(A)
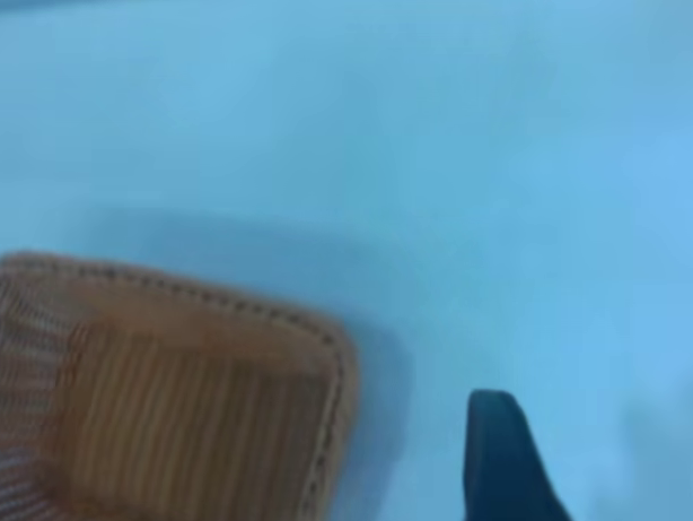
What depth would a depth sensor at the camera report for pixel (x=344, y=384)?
38.0cm

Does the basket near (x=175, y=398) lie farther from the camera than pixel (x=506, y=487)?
yes

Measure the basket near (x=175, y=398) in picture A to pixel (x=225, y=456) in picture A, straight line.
5.9cm

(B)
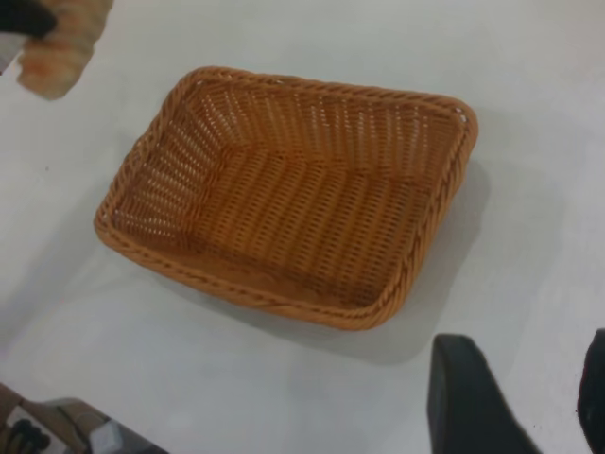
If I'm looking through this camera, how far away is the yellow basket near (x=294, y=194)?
55.4cm

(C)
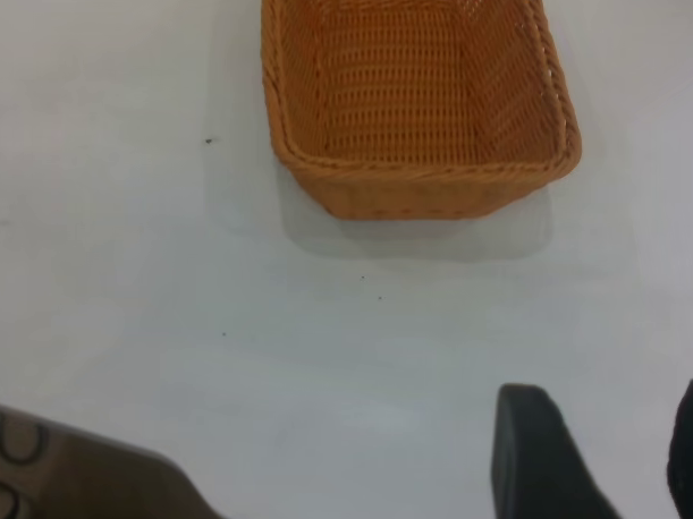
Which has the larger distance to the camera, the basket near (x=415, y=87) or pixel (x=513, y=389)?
the basket near (x=415, y=87)

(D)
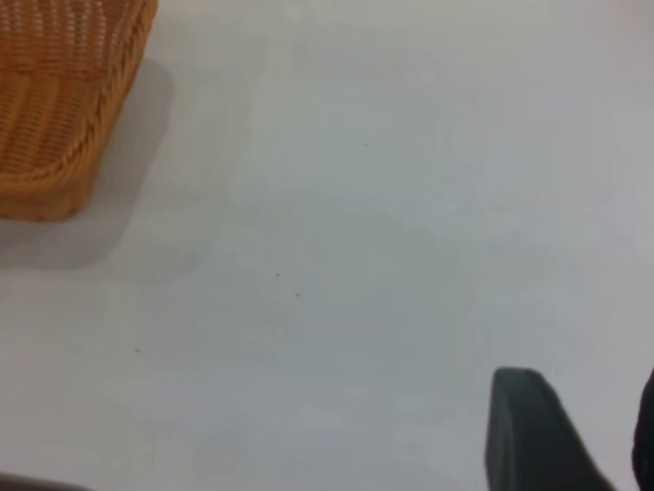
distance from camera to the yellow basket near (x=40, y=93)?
53.0cm

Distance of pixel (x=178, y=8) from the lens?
60.6cm

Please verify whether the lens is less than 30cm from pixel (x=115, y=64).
no

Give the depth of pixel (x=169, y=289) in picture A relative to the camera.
43.0cm

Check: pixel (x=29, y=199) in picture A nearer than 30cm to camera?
no

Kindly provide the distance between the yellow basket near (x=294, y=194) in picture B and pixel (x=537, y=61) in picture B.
25.9cm

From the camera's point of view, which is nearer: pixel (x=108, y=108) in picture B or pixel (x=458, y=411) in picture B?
pixel (x=458, y=411) in picture B

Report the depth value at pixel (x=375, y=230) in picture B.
50.5cm

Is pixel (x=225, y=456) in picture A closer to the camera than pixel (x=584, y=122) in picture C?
yes

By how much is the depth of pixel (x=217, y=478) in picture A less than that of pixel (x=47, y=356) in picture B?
10.9cm

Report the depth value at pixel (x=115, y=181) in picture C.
52.0cm

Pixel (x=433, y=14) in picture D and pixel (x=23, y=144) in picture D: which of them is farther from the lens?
pixel (x=433, y=14) in picture D

